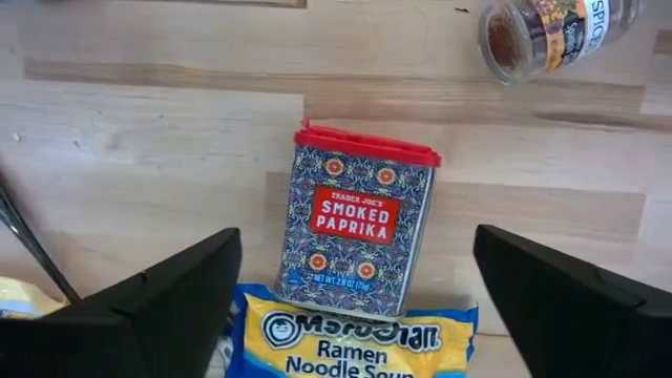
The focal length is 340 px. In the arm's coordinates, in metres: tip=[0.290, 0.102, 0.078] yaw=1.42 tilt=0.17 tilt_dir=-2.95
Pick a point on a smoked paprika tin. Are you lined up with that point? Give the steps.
Smoked paprika tin: pixel (362, 176)
Where the gripper would land: (364, 214)
Gap right in the picture ≈ 0.000 m
Gap up in the picture ≈ 0.016 m
Picture right, in the arm's axes = (cos(yaw), sin(yaw)) = (cos(1.42), sin(1.42)) = (0.150, 0.989)
Picture up, in the arm's axes = (-sin(yaw), cos(yaw)) = (-0.989, 0.150)
Move = gap right × picture right + gap up × picture up = 0.000 × (0.150, 0.989) + 0.016 × (-0.989, 0.150) = (-0.016, 0.002) m
New position = tip + move = (0.290, 0.102) + (-0.016, 0.002) = (0.274, 0.104) m
Distance to move = √((-0.016)² + 0.002²) = 0.016 m
Lined up (within 0.02 m)? 0.016 < 0.02, so yes
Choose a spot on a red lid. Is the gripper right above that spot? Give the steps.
Red lid: pixel (326, 138)
Where the gripper would land: (364, 214)
Gap right in the picture ≈ -0.016 m
Gap up in the picture ≈ 0.032 m
Picture right, in the arm's axes = (cos(yaw), sin(yaw)) = (cos(1.42), sin(1.42)) = (0.150, 0.989)
Picture up, in the arm's axes = (-sin(yaw), cos(yaw)) = (-0.989, 0.150)
Move = gap right × picture right + gap up × picture up = -0.016 × (0.150, 0.989) + 0.032 × (-0.989, 0.150) = (-0.034, -0.011) m
New position = tip + move = (0.290, 0.102) + (-0.034, -0.011) = (0.256, 0.091) m
Distance to move = √((-0.034)² + (-0.011)²) = 0.036 m
Lined up (within 0.02 m)? 0.036 ≥ 0.02, so no
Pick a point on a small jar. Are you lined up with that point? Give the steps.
Small jar: pixel (538, 33)
Where the gripper would land: (364, 214)
Gap right in the picture ≈ 0.073 m
Gap up in the picture ≈ 0.076 m
Picture right, in the arm's axes = (cos(yaw), sin(yaw)) = (cos(1.42), sin(1.42)) = (0.150, 0.989)
Picture up, in the arm's axes = (-sin(yaw), cos(yaw)) = (-0.989, 0.150)
Move = gap right × picture right + gap up × picture up = 0.073 × (0.150, 0.989) + 0.076 × (-0.989, 0.150) = (-0.064, 0.084) m
New position = tip + move = (0.290, 0.102) + (-0.064, 0.084) = (0.226, 0.186) m
Distance to move = √((-0.064)² + 0.084²) = 0.106 m
Lined up (within 0.02 m)? 0.106 ≥ 0.02, so no
